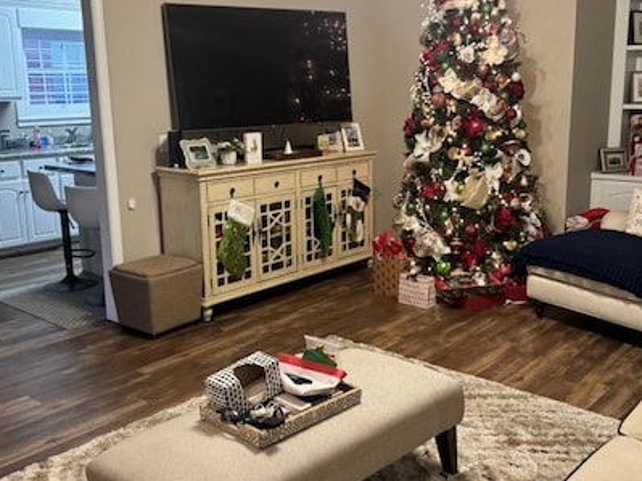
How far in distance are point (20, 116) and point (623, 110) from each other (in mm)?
5693

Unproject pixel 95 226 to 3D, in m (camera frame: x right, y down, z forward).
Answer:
(-1.58, -0.10, 5.26)

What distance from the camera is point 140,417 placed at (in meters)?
3.50

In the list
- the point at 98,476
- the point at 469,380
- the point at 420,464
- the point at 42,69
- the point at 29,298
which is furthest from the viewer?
the point at 42,69

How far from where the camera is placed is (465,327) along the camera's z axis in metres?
4.58

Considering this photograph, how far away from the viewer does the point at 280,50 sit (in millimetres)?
5418

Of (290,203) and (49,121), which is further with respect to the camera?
(49,121)

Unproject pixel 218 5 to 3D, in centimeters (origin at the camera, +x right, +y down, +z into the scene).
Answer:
(-70, -162, 507)

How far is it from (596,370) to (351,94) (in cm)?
320

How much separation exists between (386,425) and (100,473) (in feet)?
3.00

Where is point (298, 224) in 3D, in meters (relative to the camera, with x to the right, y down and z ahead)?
(-0.16, -0.12, 5.29)

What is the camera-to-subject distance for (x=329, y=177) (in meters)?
5.46

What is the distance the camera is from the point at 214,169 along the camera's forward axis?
4.67 m

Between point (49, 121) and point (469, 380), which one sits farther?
point (49, 121)

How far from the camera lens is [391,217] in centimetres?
659

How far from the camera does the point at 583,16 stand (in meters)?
5.22

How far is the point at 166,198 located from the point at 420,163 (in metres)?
1.76

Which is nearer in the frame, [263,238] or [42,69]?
[263,238]

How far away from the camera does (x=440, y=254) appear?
16.6 ft

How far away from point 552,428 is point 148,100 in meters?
3.17

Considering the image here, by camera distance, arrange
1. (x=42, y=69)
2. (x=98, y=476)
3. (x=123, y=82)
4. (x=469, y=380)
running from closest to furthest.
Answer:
(x=98, y=476) < (x=469, y=380) < (x=123, y=82) < (x=42, y=69)

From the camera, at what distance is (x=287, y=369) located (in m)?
2.62

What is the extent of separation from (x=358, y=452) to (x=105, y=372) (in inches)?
82.8
